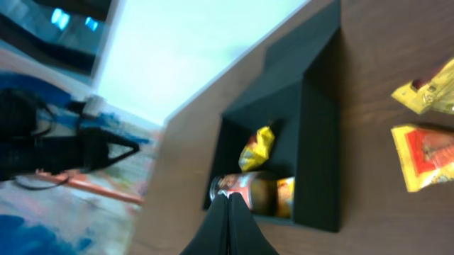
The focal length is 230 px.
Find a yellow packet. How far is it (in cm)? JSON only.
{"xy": [254, 156], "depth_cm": 39.8}
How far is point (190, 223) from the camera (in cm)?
54.1
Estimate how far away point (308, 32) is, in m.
0.443
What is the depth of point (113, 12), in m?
0.642
